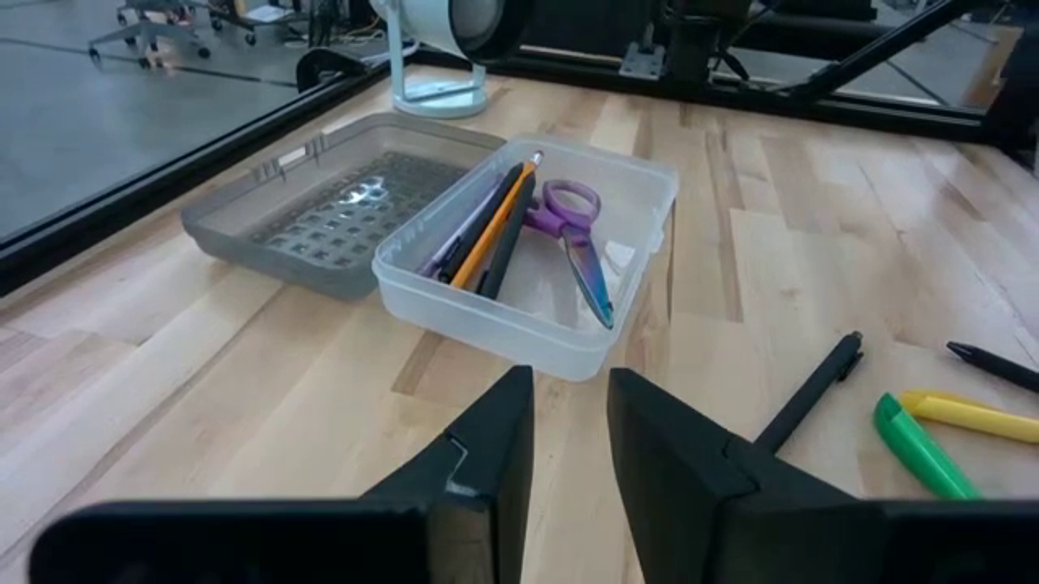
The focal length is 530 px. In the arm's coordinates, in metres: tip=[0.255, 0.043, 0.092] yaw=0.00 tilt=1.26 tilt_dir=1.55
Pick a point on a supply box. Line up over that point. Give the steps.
Supply box: at (486, 317)
Going straight down, the gripper lands: below the image
Gap right in the image ≈ -0.024 m
Gap up in the image ≈ 0.118 m
Image right, in the arm's axes = (cos(yaw), sin(yaw)) = (cos(0.00), sin(0.00)) = (1.000, 0.000)
Image up, in the arm's axes = (-sin(yaw), cos(yaw)) = (0.000, 1.000)
Move = gap right * image right + gap up * image up = -0.024 * (1.000, 0.000) + 0.118 * (0.000, 1.000) = (-0.024, 0.118) m
Goal = tip + move = (0.255, 0.043) + (-0.024, 0.118) = (0.231, 0.161) m
Distance to move = sqrt((-0.024)^2 + 0.118^2) = 0.120 m
Lined up before moving (within 0.02 m)? 0.120 >= 0.02, so no
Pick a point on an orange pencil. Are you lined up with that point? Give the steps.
Orange pencil: at (486, 236)
Going straight down, the gripper lands: below the image
Gap right in the image ≈ -0.029 m
Gap up in the image ≈ 0.211 m
Image right, in the arm's axes = (cos(yaw), sin(yaw)) = (cos(0.00), sin(0.00)) = (1.000, 0.000)
Image up, in the arm's axes = (-sin(yaw), cos(yaw)) = (0.000, 1.000)
Move = gap right * image right + gap up * image up = -0.029 * (1.000, 0.000) + 0.211 * (0.000, 1.000) = (-0.029, 0.211) m
Goal = tip + move = (0.255, 0.043) + (-0.029, 0.211) = (0.226, 0.254) m
Distance to move = sqrt((-0.029)^2 + 0.211^2) = 0.213 m
Lined up (within 0.02 m)? 0.213 >= 0.02, so no
